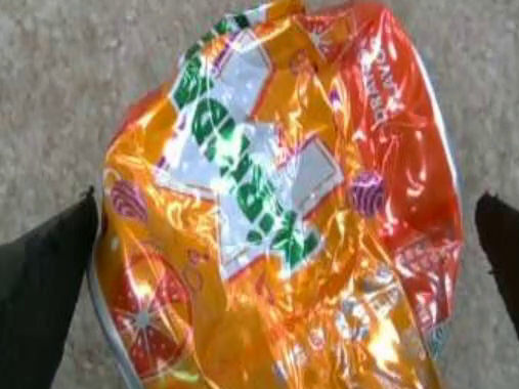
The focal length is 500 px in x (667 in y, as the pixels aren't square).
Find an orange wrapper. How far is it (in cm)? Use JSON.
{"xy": [277, 255], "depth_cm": 10.5}
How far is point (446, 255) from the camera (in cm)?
11.7
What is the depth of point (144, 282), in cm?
10.9
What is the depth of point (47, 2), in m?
0.154
